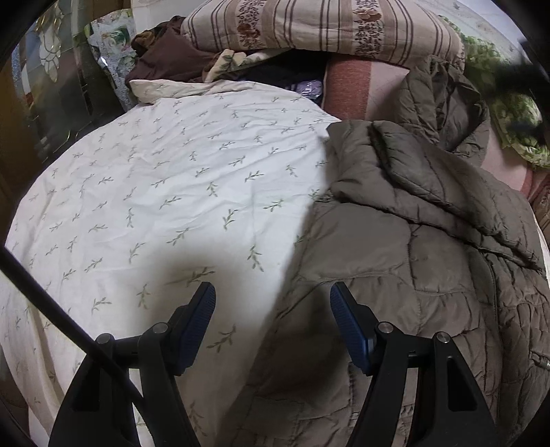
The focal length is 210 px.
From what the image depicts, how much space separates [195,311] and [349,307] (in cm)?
7.0

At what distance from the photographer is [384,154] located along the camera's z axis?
20.7 cm

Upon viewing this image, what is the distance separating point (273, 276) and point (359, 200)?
0.113 metres

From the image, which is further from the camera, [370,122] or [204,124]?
[204,124]

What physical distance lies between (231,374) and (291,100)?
50.5 cm

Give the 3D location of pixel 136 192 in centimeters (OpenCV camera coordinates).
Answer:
(-18.0, -5.0, 23.2)

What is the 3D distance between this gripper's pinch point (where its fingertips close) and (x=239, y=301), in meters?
0.045

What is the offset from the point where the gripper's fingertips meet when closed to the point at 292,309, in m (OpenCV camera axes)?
(0.013, 0.019, 0.007)

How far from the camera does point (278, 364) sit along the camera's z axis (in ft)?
0.368

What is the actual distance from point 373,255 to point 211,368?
152mm

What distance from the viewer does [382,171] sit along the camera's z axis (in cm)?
20.3

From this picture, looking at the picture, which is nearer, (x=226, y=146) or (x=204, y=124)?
(x=226, y=146)

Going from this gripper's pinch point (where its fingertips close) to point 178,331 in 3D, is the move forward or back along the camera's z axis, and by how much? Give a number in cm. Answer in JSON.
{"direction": "back", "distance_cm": 6.0}

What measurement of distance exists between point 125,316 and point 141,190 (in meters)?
0.167

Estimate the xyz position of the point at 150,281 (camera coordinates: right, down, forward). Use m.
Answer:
(-0.108, 0.045, 0.159)

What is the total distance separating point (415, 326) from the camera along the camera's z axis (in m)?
0.119

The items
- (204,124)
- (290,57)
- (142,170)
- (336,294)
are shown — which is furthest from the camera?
(290,57)

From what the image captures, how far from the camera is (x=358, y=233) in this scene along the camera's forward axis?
172 millimetres

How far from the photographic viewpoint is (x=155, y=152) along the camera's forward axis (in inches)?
11.66

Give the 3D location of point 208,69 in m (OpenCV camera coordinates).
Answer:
(-0.162, -0.397, 0.393)

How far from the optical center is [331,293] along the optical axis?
11.1cm

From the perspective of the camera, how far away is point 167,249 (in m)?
0.182

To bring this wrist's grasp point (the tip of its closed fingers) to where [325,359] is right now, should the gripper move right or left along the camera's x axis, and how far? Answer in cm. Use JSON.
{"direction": "right", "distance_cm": 3.2}

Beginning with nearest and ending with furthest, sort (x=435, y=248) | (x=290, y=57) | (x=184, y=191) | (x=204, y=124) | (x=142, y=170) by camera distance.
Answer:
(x=435, y=248) → (x=184, y=191) → (x=142, y=170) → (x=204, y=124) → (x=290, y=57)

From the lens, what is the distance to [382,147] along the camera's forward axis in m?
0.214

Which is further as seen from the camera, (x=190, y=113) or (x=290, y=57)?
(x=290, y=57)

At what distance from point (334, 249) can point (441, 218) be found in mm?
143
